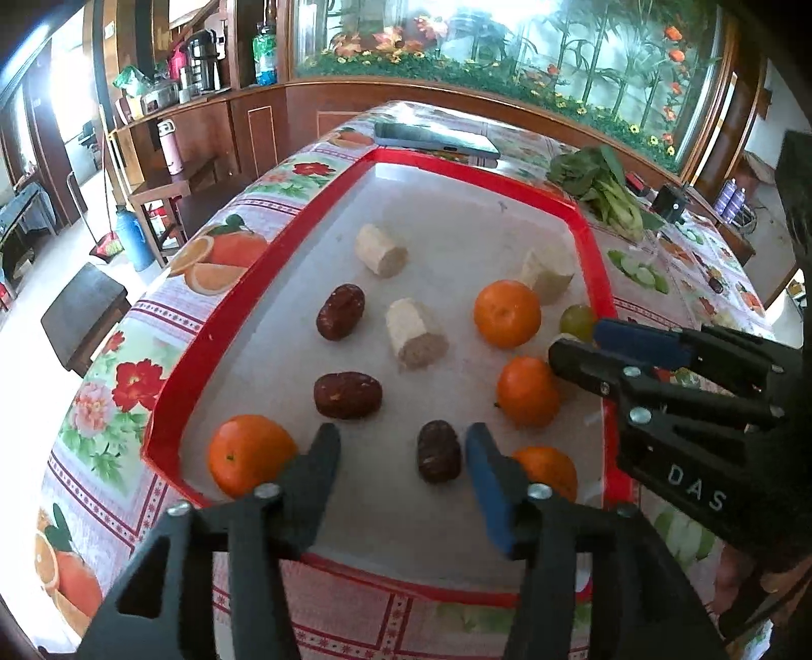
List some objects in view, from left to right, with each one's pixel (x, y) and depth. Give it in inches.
brown dried date: [338, 317]; 5.7 in
brown dried date: [347, 395]; 4.9 in
beige root vegetable piece: [375, 249]; 6.8 in
white tray with red rim: [396, 224]; 8.6 in
beige root vegetable piece: [417, 340]; 5.4 in
smartphone: [436, 137]; 13.1 in
brown dried date: [439, 458]; 4.5 in
beige root vegetable piece: [548, 271]; 6.7 in
green leafy vegetable: [595, 176]; 11.1 in

